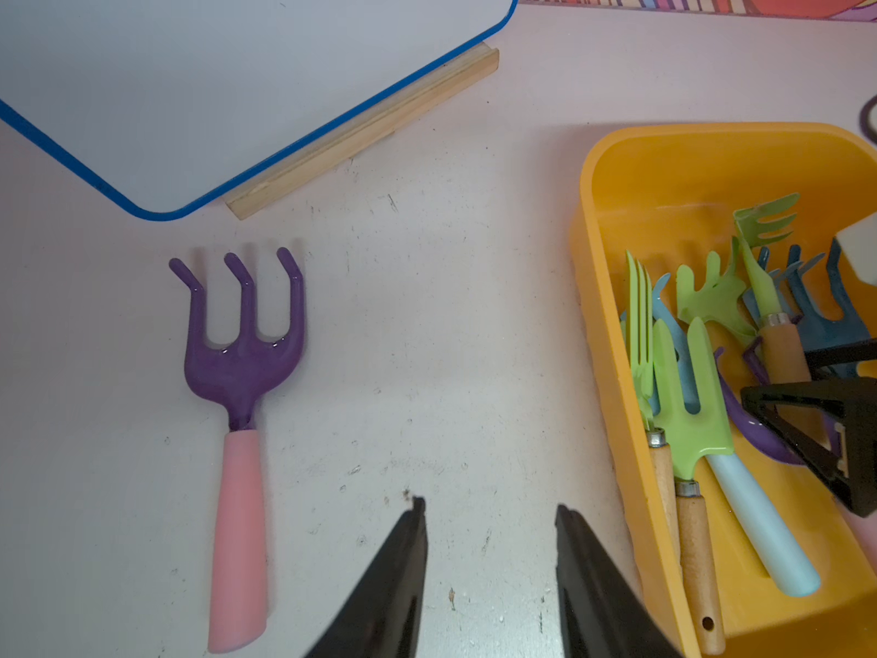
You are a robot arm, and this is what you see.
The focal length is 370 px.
the pink-handled rake @ (243,364) left-right relation to gripper = left
gripper approach distance the pink-handled rake @ (243,364) (inches) = 5
